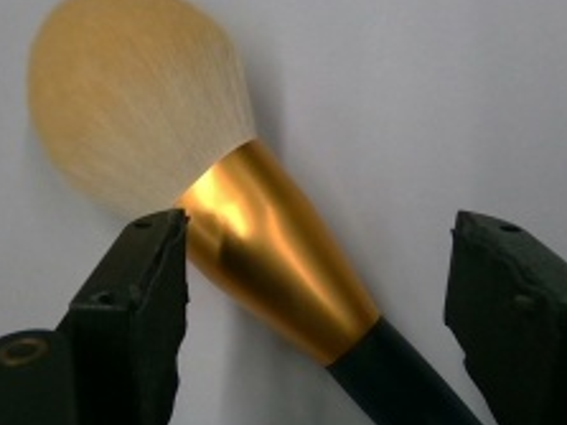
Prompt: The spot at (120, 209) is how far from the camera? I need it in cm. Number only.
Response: 10.4

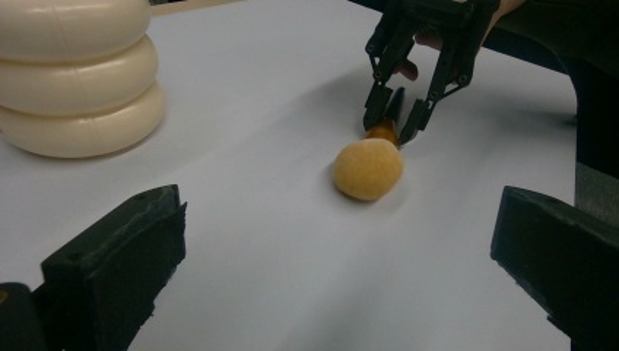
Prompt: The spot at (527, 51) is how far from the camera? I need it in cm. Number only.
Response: 50.9

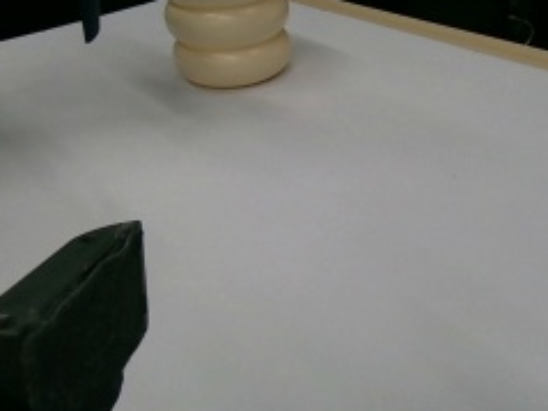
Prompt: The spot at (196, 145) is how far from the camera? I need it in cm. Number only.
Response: 35.2

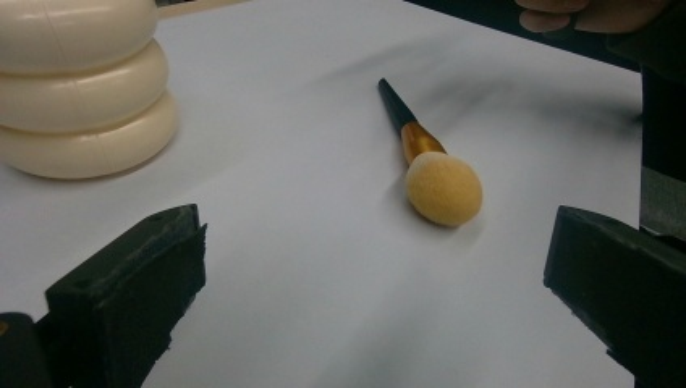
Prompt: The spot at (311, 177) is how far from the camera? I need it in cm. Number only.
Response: 24.3

